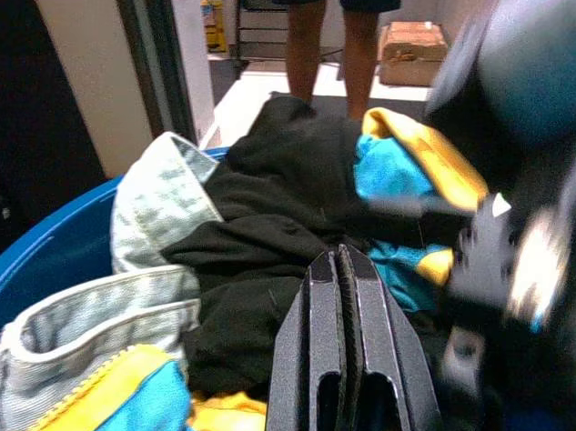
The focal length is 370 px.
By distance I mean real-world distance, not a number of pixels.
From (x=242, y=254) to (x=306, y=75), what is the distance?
3.417 ft

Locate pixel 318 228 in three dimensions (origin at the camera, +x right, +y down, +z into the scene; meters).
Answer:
(0.018, 0.008, 0.221)

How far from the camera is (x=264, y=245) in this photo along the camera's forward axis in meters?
0.202

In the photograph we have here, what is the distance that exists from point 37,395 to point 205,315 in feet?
0.236

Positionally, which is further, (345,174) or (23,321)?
(345,174)

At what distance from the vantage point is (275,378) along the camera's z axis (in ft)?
0.231

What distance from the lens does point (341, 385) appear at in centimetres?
6.9

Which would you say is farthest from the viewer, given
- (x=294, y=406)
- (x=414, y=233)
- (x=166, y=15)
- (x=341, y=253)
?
(x=166, y=15)

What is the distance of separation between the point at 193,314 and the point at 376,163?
0.476 ft

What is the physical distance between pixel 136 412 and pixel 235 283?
7.0 centimetres

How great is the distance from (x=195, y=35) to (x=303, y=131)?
3.198ft

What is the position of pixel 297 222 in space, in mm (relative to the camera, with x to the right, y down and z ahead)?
(5, 4, 222)

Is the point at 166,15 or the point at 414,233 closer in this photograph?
the point at 414,233

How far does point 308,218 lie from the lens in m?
0.224

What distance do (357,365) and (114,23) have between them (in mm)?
955

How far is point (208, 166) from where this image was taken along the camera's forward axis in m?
0.263

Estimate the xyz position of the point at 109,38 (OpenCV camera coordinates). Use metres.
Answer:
(-0.403, -0.400, 0.838)

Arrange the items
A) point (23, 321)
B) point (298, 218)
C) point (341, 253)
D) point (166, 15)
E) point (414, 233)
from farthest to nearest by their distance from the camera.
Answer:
point (166, 15)
point (298, 218)
point (414, 233)
point (23, 321)
point (341, 253)

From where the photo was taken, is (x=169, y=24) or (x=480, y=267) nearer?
(x=480, y=267)

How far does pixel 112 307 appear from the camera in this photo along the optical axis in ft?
0.577

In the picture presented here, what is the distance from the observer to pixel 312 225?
22.2cm

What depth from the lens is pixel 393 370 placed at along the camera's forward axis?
67mm

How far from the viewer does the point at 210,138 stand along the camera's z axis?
48.36 inches
